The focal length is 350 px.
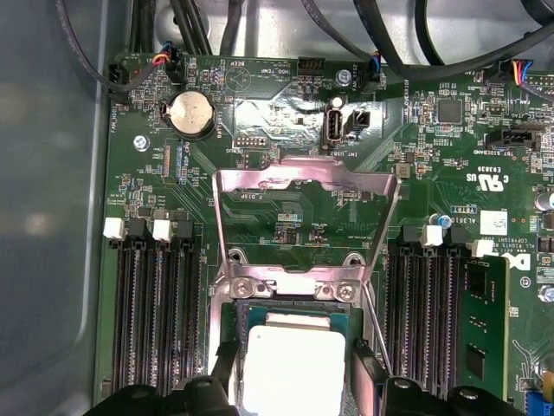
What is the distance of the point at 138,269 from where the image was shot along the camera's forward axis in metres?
0.16

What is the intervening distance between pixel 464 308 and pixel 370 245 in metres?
0.05

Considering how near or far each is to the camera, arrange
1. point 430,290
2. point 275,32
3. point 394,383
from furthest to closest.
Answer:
point 275,32, point 430,290, point 394,383

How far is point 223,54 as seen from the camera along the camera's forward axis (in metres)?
0.18

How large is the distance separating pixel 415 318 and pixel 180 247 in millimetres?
112

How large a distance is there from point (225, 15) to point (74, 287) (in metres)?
0.15

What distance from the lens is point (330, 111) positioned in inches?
5.94

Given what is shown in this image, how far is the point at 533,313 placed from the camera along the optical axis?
161 millimetres

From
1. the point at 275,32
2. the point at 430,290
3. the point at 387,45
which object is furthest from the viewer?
the point at 275,32

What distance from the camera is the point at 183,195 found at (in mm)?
161

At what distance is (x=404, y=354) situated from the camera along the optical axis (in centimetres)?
15.7

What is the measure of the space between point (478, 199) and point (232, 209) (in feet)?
0.38

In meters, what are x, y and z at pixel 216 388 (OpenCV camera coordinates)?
(-0.017, 0.051, 0.099)

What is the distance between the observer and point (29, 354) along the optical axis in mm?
118

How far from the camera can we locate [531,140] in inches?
6.13

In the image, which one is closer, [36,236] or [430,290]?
[36,236]

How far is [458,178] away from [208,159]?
11.9 centimetres

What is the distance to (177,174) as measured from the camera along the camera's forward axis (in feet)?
0.53

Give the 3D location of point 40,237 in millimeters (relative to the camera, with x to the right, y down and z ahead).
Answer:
(-84, 9, 122)

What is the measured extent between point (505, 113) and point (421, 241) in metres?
0.08

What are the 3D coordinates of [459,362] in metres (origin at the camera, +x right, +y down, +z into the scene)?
(0.083, 0.068, 0.153)

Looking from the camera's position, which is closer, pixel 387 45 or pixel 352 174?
pixel 387 45
